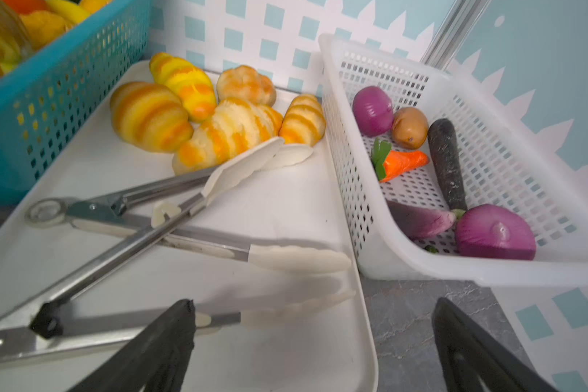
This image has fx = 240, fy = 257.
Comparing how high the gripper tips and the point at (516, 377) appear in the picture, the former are higher.
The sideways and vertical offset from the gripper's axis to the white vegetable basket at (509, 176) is 10 inches to the right and 2 inches down.
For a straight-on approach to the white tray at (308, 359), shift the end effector 0 inches to the left and 4 inches down.
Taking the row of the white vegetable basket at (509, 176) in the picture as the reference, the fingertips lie below it.
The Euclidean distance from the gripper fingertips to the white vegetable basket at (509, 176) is 14 inches.
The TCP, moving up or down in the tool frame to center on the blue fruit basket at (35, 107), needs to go 2 inches up.
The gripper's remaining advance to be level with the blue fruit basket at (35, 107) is 4 inches.
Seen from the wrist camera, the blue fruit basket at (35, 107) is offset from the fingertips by 7 inches to the left.
